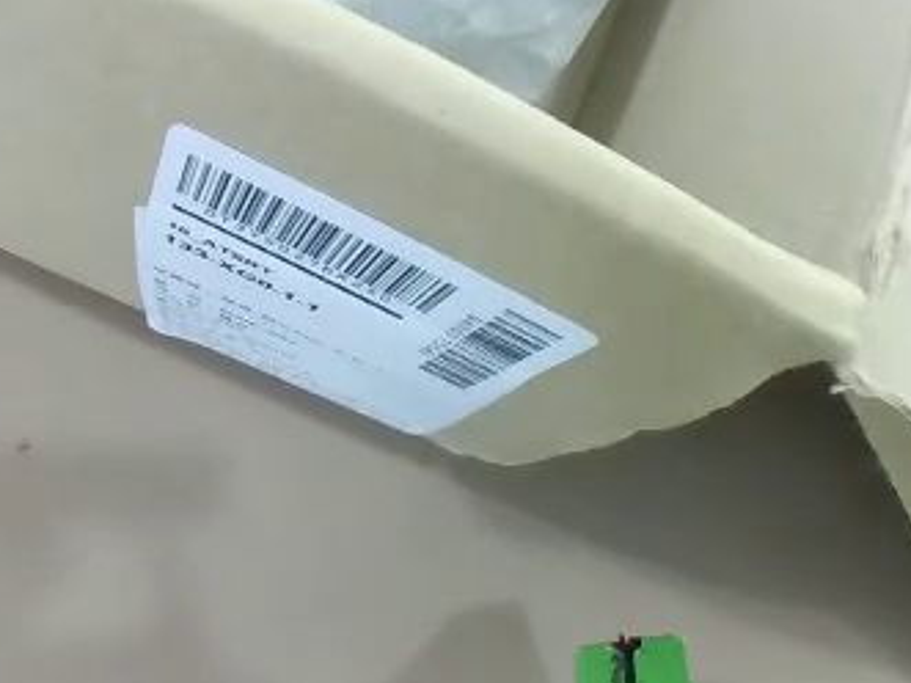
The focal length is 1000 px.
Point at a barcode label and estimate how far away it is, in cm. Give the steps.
Location: (243, 205)
Edges: (180, 175), (441, 305)
Apparent size = sqrt((441 - 180)**2 + (305 - 175)**2) = 292 px
Actual size ~ 3.1 cm
Distance = focal length * actual size / apparent size = 1000 * 3.1 / 292 = 10.6 cm
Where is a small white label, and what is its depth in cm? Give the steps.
Location: (260, 271)
Edges: (137, 210), (506, 395)
Apparent size = sqrt((506 - 137)**2 + (395 - 210)**2) = 413 px
Actual size ~ 5.1 cm
Distance = focal length * actual size / apparent size = 1000 * 5.1 / 413 = 12.3 cm
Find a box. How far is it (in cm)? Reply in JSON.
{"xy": [890, 133], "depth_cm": 9.9}
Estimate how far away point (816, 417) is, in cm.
23.6
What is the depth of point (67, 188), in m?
0.12
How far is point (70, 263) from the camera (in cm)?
14.9
